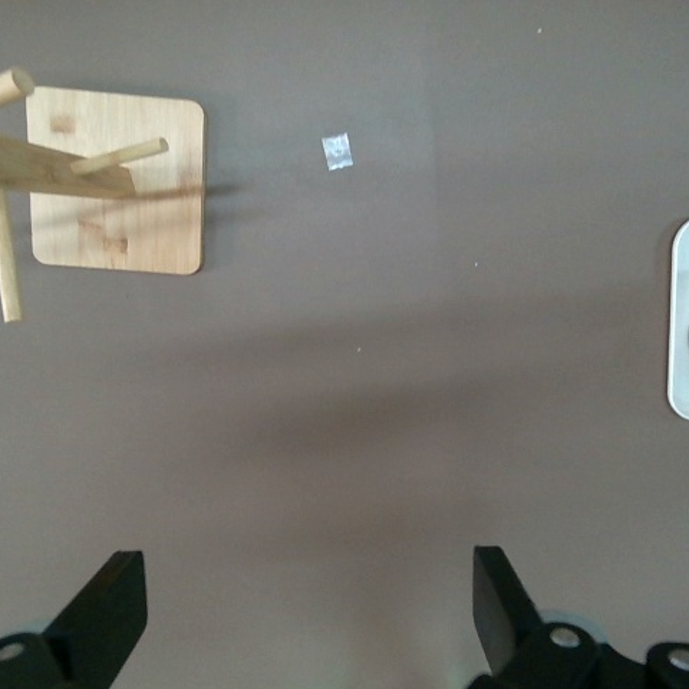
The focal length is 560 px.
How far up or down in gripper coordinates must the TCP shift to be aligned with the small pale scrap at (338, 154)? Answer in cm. The up/down move of the end effector in its own frame that lines it up with the small pale scrap at (338, 154) is 21.7 centimeters up.
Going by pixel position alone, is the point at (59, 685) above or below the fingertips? The point at (59, 685) appears below the fingertips in the picture.
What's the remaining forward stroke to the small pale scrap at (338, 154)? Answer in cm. Along the gripper's pointing direction, the small pale scrap at (338, 154) lies ahead of the fingertips by 38.6 centimeters.
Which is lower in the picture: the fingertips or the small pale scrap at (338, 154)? In the picture, the fingertips appear lower than the small pale scrap at (338, 154).
